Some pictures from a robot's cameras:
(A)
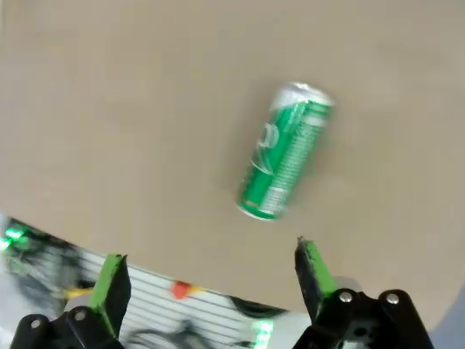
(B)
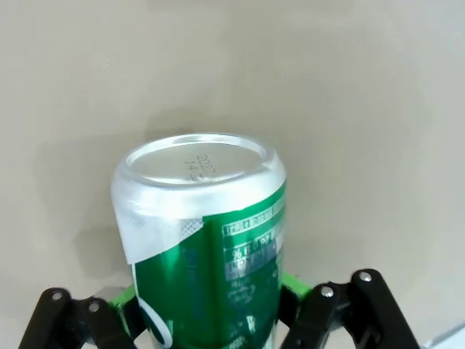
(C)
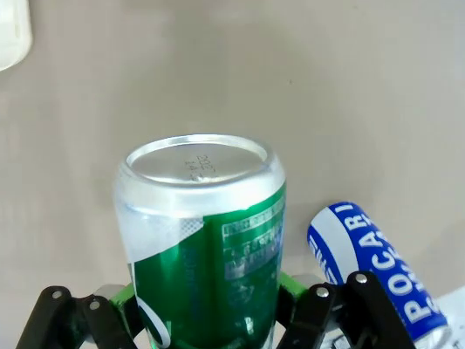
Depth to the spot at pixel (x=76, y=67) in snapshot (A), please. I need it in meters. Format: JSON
{"result_m": 0.376}
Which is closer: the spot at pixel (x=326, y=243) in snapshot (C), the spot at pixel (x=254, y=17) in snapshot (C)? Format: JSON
{"result": "spot at pixel (x=254, y=17) in snapshot (C)"}
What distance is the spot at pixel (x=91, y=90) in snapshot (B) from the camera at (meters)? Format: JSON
{"result_m": 0.117}
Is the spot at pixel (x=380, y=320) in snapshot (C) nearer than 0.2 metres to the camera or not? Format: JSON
{"result": true}
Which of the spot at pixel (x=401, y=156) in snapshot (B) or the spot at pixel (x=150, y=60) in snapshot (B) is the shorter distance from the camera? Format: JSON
{"result": "spot at pixel (x=150, y=60) in snapshot (B)"}
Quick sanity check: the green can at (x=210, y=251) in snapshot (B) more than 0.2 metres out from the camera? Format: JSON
{"result": false}
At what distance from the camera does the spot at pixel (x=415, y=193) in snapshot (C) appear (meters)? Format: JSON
{"result_m": 0.258}
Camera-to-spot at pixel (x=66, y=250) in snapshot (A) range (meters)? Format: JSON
{"result_m": 0.665}
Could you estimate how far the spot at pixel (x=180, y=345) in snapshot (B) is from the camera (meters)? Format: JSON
{"result_m": 0.099}
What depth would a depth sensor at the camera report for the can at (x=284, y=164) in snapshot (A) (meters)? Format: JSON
{"result_m": 0.295}
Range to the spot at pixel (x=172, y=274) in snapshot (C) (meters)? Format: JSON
{"result_m": 0.090}
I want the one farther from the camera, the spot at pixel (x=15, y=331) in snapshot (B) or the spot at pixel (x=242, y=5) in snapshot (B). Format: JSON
{"result": "spot at pixel (x=15, y=331) in snapshot (B)"}
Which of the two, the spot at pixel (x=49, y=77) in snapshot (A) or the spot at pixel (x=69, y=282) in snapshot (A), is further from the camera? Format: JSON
{"result": "spot at pixel (x=69, y=282) in snapshot (A)"}
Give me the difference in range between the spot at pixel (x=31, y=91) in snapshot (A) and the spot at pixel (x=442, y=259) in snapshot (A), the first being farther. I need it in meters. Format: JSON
{"result_m": 0.076}
